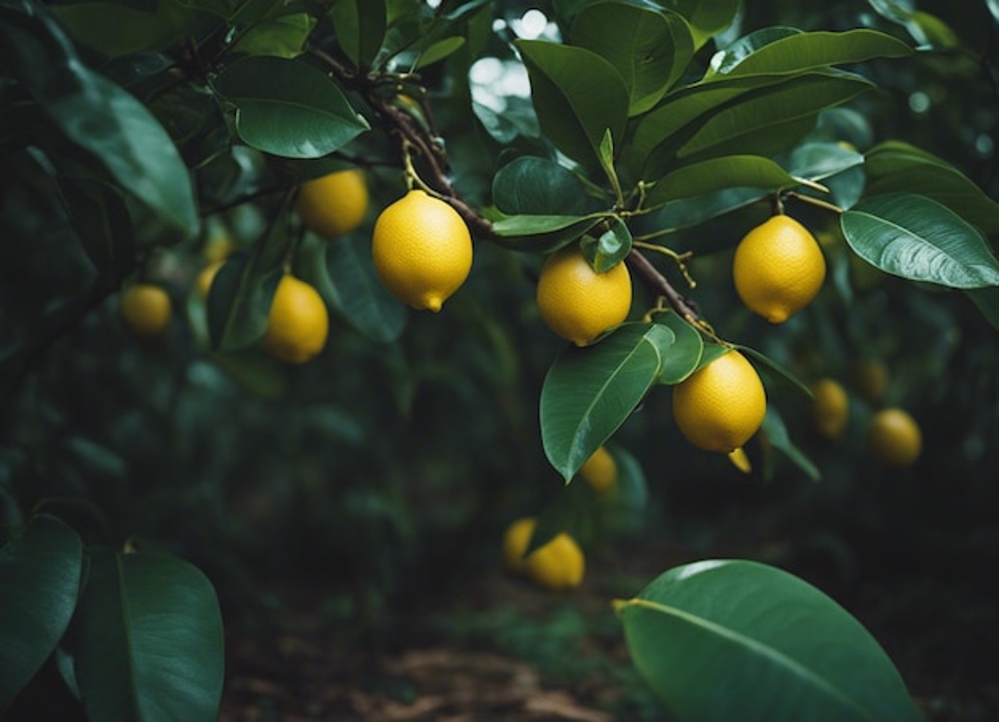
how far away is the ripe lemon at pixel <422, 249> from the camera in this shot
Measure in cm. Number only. 76.9
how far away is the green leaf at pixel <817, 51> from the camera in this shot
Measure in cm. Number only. 74.7
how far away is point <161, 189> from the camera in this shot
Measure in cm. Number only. 62.1
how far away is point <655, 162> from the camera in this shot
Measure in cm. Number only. 81.3
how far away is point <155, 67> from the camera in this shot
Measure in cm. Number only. 75.6
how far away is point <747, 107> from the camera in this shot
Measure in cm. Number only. 78.4
